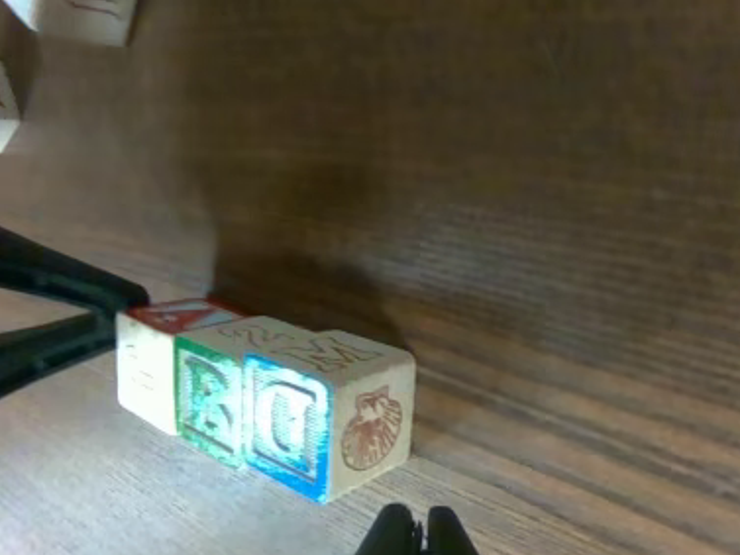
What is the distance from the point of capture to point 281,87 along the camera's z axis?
180 mm

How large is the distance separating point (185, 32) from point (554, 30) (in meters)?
0.126

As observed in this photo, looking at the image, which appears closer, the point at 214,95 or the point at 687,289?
the point at 687,289

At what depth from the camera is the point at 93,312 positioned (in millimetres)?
199

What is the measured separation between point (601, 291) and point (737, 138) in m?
0.037

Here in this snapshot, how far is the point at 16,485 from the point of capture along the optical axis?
13.83 inches

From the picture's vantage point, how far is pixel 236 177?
0.197 metres

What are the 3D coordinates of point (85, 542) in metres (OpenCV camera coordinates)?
(-0.133, 0.125, 0.302)

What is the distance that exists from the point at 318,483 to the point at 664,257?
3.41 inches

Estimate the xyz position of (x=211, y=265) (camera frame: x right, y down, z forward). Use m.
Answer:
(-0.051, -0.004, 0.211)

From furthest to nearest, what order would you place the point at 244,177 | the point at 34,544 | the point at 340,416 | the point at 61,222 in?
1. the point at 34,544
2. the point at 61,222
3. the point at 244,177
4. the point at 340,416

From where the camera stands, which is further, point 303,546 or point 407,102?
point 303,546

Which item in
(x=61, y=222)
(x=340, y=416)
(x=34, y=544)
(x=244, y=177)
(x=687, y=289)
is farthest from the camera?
(x=34, y=544)

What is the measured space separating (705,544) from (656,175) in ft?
0.235

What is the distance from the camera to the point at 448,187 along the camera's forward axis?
147 mm

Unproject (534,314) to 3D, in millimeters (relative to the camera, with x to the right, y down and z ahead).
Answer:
(36, 8, 136)

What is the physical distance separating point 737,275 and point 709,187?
17 millimetres

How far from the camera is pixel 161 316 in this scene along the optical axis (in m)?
0.189

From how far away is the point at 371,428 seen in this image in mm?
149

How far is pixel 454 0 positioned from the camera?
141 mm

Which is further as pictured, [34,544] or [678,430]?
[34,544]

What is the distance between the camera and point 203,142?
20.6 centimetres
